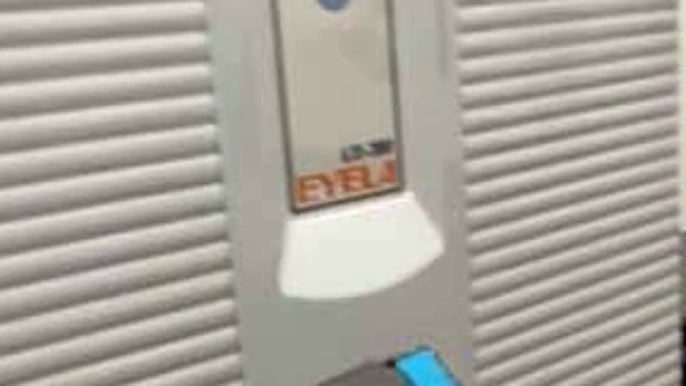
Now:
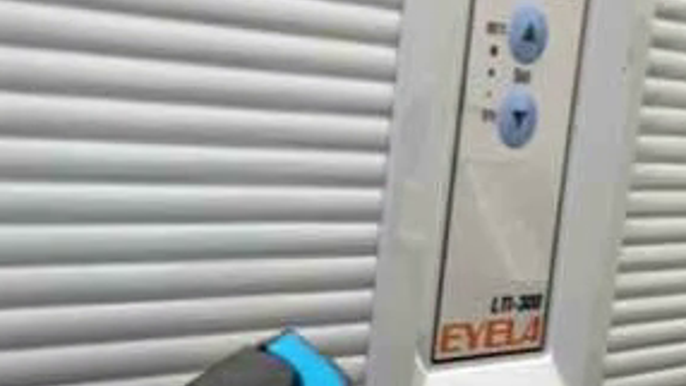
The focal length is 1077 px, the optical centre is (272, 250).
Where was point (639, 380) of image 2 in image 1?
[504, 205]
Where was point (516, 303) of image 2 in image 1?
[367, 150]
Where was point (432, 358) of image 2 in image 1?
[293, 208]
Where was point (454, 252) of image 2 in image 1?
[293, 112]
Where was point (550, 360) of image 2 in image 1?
[411, 197]
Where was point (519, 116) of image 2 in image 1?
out of view
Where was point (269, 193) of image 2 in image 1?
[99, 80]
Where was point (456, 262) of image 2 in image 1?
[297, 120]
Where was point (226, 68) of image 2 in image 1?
out of view
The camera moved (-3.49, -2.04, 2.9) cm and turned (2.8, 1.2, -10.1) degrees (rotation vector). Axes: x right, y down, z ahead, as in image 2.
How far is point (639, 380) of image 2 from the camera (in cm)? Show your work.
In image 1: (504, 205)
Lens distortion: small
Without the rotation = (504, 205) rotated by (-2.8, -1.2, 10.1) degrees = (480, 297)
Shift in x = 480 - 639 = -159 px
Pixels from centre = 480 - 272 = 208 px
Depth = (focal length · move right - pixels from centre · move ahead) / shift = (1077 · (-3.49) - 208 · 2.9) / (-159) = (-3758.73 - 603.2) / (-159) = -4361.93 / (-159) = 27.4 cm
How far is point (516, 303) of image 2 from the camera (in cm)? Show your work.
In image 1: (367, 150)
Lens distortion: small
Without the rotation = (367, 150) rotated by (-2.8, -1.2, 10.1) degrees = (356, 219)
Shift in x = 356 - 516 = -160 px
Pixels from centre = 356 - 272 = 84 px
Depth = (focal length · move right - pixels from centre · move ahead) / shift = (1077 · (-3.49) - 84 · 2.9) / (-160) = (-3758.73 - 243.6) / (-160) = -4002.33 / (-160) = 25.0 cm
